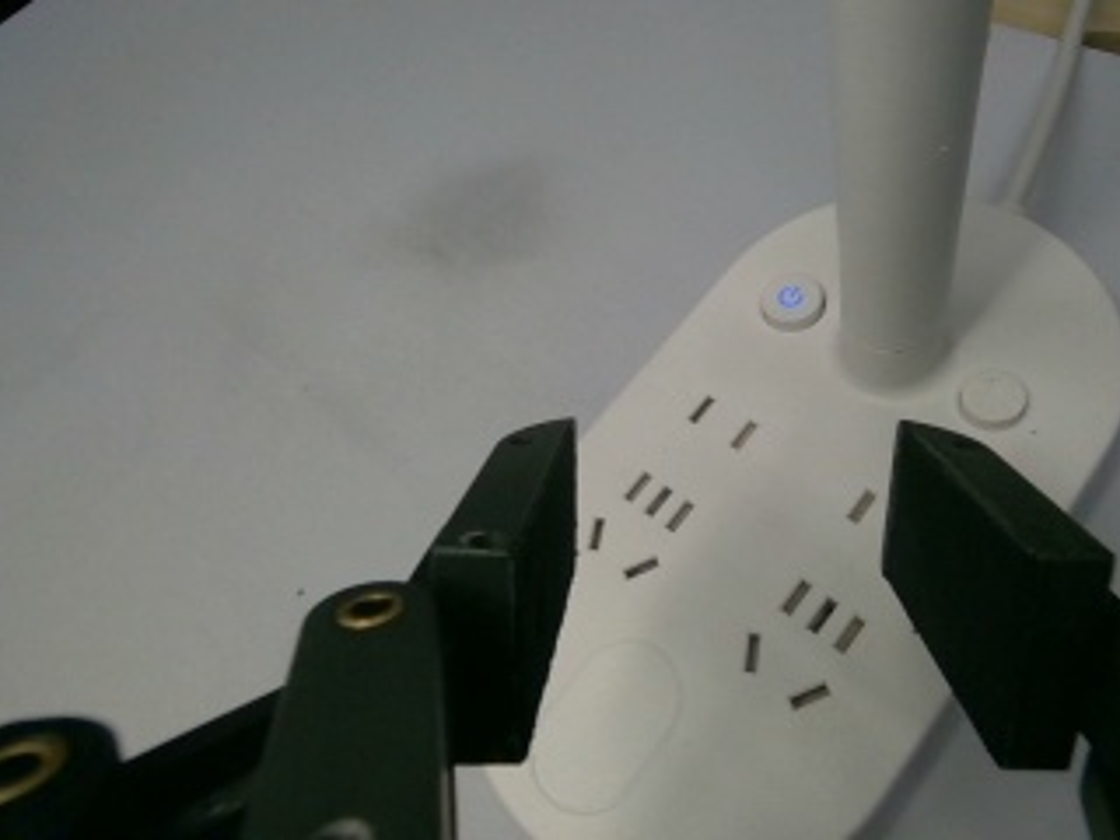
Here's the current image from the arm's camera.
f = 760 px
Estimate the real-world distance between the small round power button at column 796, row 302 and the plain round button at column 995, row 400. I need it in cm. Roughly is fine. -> 5
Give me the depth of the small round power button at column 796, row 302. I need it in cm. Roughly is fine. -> 19
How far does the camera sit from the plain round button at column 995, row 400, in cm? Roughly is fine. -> 16
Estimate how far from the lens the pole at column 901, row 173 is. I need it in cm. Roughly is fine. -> 12
